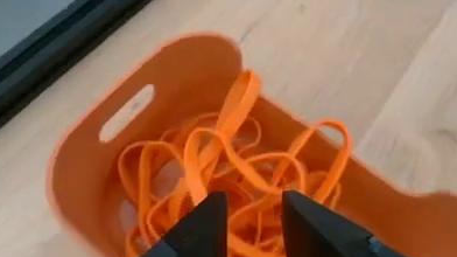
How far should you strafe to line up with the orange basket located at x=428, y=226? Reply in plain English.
8.0 centimetres right.
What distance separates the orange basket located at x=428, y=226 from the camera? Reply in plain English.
Close to 16.2 centimetres.
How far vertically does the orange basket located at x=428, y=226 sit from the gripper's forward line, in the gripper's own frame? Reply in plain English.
About 3.1 centimetres down.
